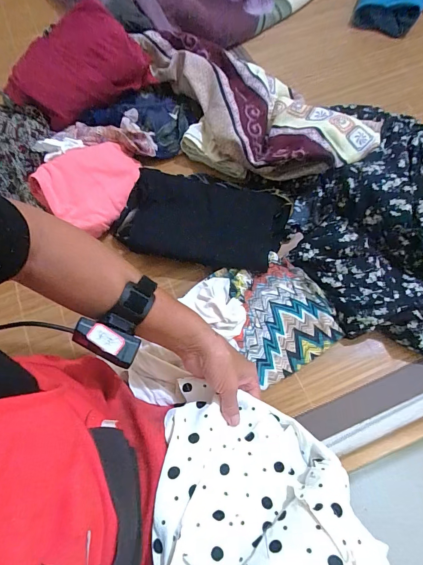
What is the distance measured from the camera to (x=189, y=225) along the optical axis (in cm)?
60.4

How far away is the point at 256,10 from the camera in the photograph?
2.748ft

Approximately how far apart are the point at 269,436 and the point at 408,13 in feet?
3.20

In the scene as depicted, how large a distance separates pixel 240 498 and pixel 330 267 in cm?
34.6

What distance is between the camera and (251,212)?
23.58 inches

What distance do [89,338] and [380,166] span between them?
0.51 meters

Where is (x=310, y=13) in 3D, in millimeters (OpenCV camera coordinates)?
(255, -684, 895)

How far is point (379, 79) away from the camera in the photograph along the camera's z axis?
78.0 centimetres

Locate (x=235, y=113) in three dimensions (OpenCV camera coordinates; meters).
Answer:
(0.044, -0.306, 0.628)

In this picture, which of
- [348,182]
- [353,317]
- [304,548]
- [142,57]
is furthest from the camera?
[142,57]

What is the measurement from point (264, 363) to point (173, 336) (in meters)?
0.18

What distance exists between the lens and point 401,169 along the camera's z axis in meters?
0.52

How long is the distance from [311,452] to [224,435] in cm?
11.5

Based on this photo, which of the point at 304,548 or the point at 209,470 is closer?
the point at 304,548

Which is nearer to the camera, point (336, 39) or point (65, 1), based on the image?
point (336, 39)

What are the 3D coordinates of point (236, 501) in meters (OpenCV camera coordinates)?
(0.028, 0.251, 0.371)

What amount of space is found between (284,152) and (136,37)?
390 millimetres

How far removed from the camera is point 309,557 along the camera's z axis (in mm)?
310

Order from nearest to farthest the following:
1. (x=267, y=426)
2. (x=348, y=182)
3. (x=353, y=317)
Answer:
1. (x=267, y=426)
2. (x=353, y=317)
3. (x=348, y=182)

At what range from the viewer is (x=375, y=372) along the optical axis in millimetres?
490

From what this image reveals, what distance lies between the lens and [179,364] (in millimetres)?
481

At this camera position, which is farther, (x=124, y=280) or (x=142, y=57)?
(x=142, y=57)

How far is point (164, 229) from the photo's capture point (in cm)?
59.6
